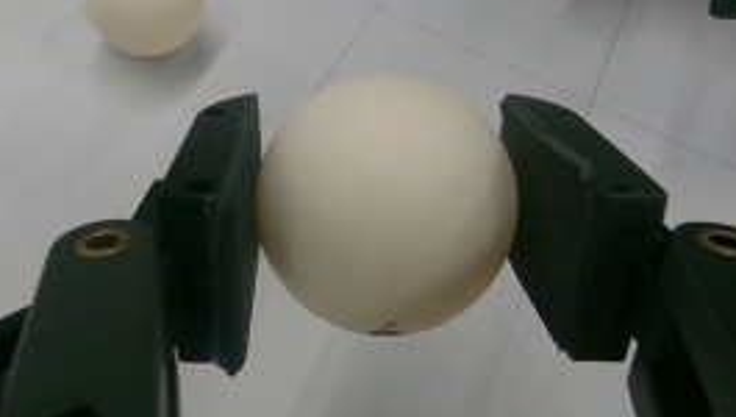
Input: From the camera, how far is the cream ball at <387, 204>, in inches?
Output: 3.6 inches
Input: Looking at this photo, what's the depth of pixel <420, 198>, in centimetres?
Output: 9.2 centimetres
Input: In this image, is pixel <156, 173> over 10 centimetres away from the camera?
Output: Yep
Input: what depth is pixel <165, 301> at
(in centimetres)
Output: 6.9 centimetres
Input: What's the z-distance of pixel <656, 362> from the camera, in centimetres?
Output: 8.1 centimetres
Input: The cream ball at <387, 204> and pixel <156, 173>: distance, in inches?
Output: 4.8 inches
